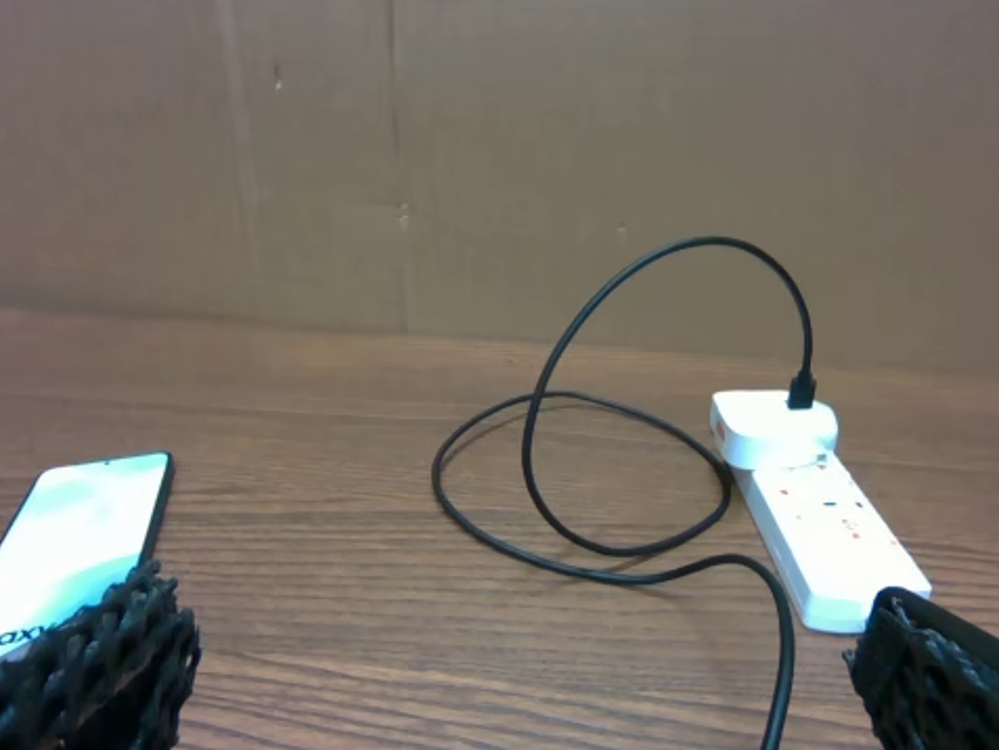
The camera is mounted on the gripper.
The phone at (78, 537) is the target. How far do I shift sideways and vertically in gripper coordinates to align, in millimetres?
Left 247 millimetres / down 160 millimetres.
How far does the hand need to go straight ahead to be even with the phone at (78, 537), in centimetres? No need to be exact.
Approximately 22 centimetres.
